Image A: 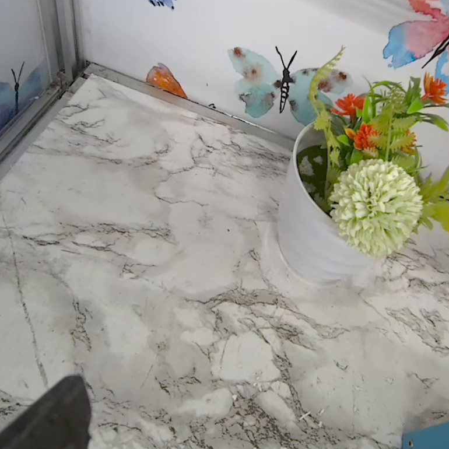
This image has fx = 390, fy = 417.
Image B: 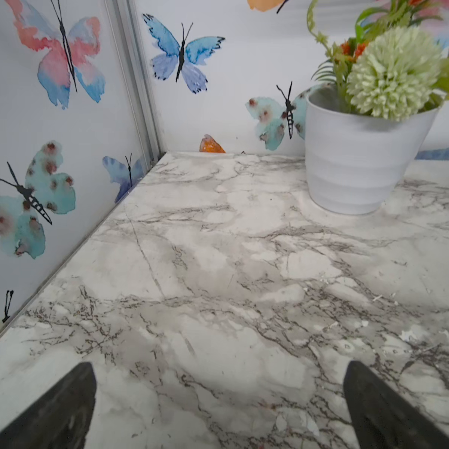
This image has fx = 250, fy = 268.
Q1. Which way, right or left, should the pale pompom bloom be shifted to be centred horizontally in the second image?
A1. Left.

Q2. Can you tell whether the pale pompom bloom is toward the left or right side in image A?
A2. Right.

